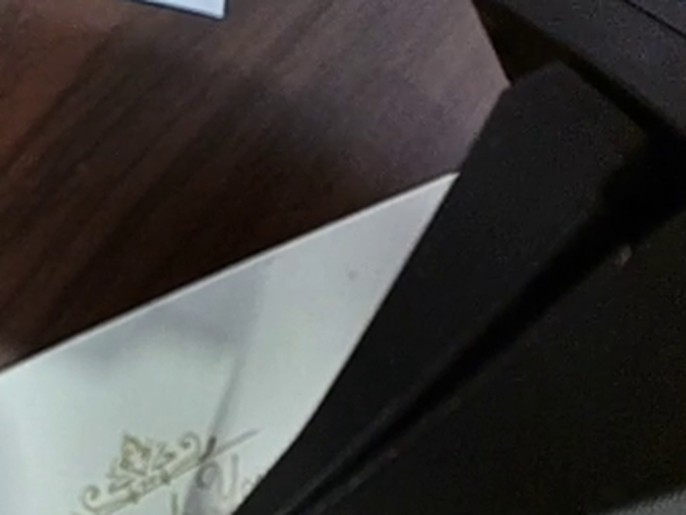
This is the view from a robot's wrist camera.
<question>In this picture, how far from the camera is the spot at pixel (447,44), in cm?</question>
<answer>13.6 cm</answer>
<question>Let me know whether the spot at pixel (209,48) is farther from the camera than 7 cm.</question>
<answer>Yes</answer>
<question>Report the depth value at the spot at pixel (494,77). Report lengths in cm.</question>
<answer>14.3 cm</answer>
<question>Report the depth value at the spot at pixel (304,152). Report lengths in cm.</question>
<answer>11.1 cm</answer>
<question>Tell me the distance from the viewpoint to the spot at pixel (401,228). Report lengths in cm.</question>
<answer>12.0 cm</answer>
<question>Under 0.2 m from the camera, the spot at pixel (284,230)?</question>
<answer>Yes</answer>
